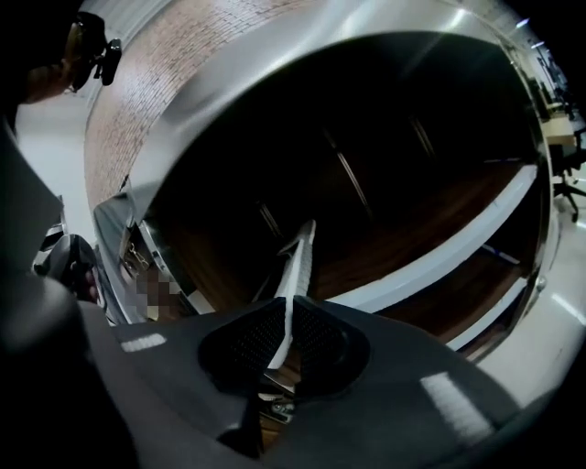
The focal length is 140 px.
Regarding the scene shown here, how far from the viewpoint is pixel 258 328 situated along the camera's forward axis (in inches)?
2.84

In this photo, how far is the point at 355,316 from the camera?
0.062 m

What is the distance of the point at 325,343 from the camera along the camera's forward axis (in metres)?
0.064

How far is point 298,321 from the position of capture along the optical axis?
9.4cm

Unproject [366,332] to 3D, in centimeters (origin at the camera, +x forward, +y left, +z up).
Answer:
(4.6, -3.1, -4.3)

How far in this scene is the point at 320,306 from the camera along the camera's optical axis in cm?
7.8

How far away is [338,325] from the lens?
2.31 inches

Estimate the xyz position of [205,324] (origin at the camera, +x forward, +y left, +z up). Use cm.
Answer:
(5.1, 4.1, -4.4)

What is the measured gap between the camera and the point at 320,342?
69 millimetres

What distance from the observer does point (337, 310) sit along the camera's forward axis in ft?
0.236

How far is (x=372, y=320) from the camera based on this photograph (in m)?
0.055
